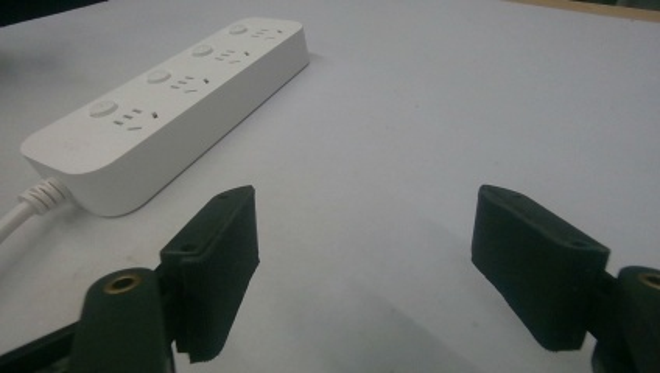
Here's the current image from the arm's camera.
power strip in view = yes
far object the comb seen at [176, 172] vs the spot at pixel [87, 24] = not in frame
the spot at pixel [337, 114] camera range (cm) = 23.3
